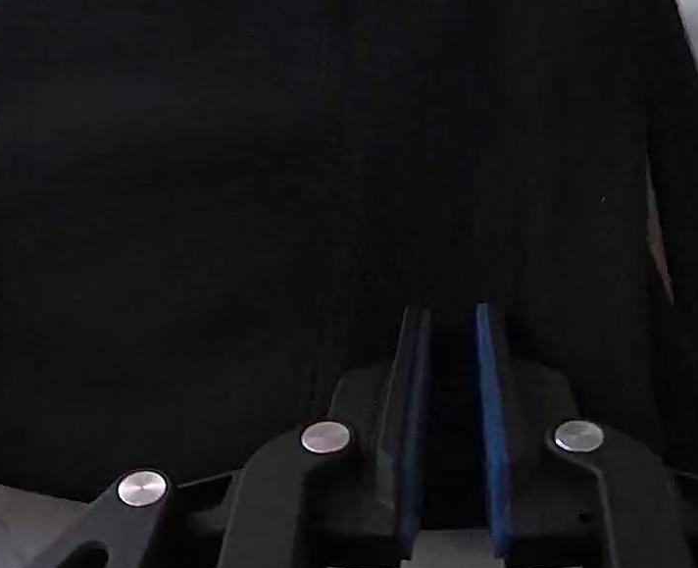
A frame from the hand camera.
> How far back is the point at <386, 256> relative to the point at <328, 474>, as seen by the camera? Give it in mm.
Around 56 mm.
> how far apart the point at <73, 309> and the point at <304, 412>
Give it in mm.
Around 73 mm.
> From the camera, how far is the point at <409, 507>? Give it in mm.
Around 77 mm.
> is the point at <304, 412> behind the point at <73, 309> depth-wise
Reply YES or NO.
NO.
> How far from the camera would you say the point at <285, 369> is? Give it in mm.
Around 142 mm.
